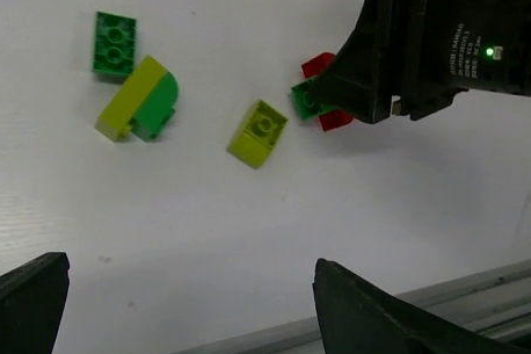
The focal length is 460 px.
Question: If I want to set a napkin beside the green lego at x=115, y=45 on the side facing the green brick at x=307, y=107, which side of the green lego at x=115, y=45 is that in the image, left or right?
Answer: right

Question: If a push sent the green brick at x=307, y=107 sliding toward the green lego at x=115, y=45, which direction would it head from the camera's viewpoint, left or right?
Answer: left

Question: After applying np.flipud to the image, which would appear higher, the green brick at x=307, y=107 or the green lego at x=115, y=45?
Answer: the green brick

